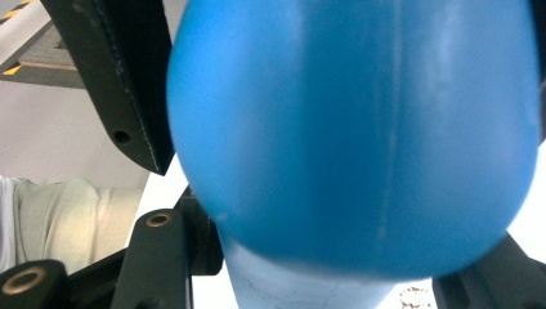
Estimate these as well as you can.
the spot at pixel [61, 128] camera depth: 115 centimetres
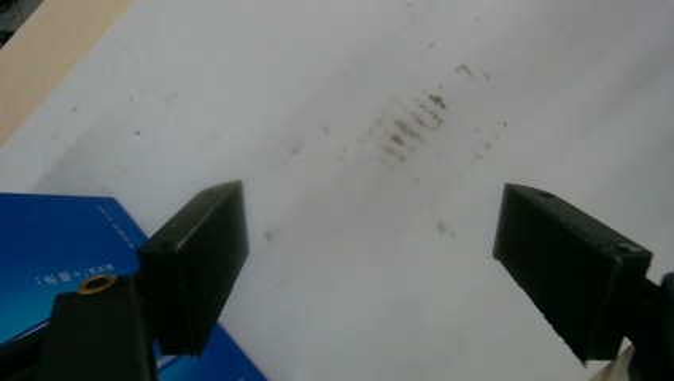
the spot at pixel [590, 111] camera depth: 26 centimetres
